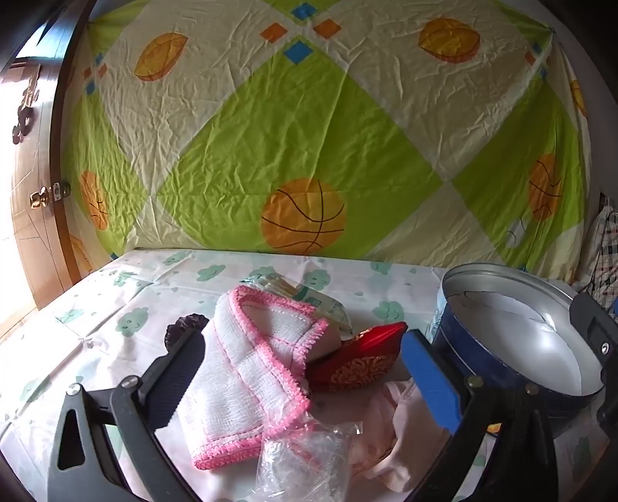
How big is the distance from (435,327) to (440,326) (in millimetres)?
14

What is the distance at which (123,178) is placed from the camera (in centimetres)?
39.6

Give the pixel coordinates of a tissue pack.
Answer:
(309, 297)

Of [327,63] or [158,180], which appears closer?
[327,63]

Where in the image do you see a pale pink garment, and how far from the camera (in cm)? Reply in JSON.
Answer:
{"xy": [402, 436], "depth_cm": 11.1}

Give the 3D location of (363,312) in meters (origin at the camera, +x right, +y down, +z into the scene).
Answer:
(0.080, 0.063, 0.297)

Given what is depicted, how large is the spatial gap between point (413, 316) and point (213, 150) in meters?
0.410

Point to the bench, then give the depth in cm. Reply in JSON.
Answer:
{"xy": [128, 294], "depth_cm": 31.5}

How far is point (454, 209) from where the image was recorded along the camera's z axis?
369 millimetres

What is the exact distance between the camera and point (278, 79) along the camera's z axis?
294mm

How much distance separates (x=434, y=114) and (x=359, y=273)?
0.311 m

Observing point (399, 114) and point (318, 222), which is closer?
point (399, 114)

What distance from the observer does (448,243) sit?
404mm

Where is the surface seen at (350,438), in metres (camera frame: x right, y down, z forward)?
(0.028, 0.102, 0.109)

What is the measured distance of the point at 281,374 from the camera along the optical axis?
13.7cm

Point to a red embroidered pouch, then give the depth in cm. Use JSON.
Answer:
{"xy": [359, 363], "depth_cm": 16.8}

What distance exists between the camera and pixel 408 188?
1.162 ft

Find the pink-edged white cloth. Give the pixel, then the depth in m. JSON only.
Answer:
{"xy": [251, 371], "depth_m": 0.145}

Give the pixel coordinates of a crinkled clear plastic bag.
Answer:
[305,460]

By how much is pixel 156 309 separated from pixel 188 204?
220 mm

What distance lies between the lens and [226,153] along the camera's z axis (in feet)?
1.176

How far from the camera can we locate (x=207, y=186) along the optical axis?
15.34 inches

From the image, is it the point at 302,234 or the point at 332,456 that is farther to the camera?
the point at 302,234
